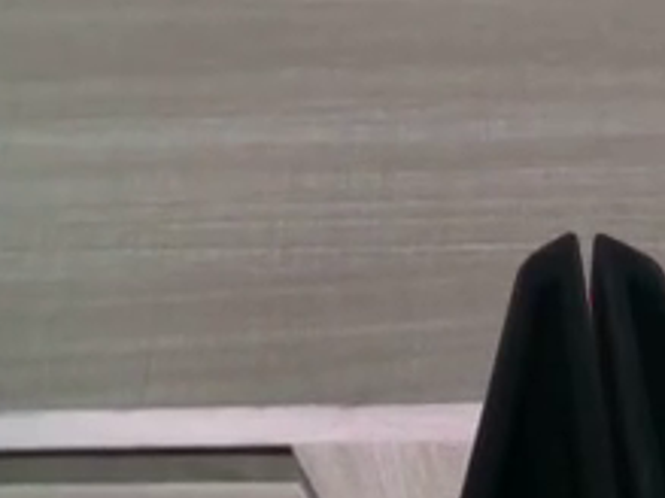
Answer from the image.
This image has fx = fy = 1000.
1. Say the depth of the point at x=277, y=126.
43.2 centimeters
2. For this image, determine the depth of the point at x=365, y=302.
37.4 centimeters
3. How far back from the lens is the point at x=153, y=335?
38.0 centimeters
